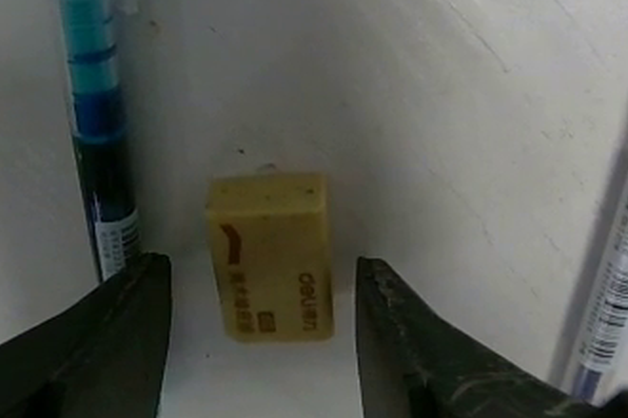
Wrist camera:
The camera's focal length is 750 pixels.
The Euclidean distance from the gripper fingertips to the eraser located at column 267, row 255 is 9 mm.
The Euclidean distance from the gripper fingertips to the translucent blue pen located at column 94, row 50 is 55 mm.
